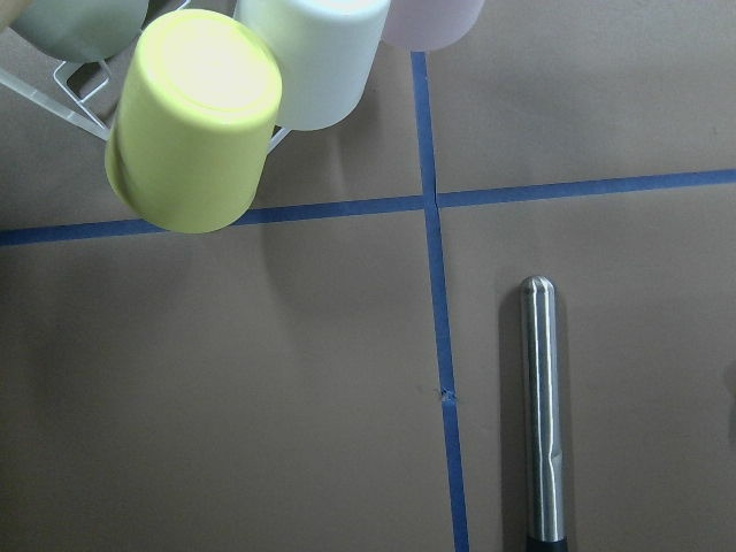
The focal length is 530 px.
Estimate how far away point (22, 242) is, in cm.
35.1
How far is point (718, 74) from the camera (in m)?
0.372
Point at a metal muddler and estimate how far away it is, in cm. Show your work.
Location: (545, 508)
Edges: (527, 414), (559, 413)
Apparent size = sqrt((559 - 527)**2 + (414 - 413)**2) = 32 px
Real size ~ 2.1 cm
Distance = focal length * real size / apparent size = 530 * 2.1 / 32 = 34.8 cm
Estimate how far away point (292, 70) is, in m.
0.235
